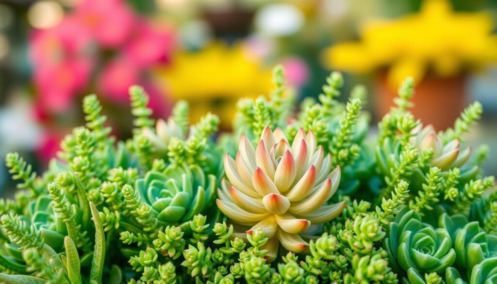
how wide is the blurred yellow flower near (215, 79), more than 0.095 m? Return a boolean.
True
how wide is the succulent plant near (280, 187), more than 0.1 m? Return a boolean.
False
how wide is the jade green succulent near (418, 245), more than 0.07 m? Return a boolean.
False
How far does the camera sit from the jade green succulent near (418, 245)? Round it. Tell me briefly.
Depth: 0.44 m.
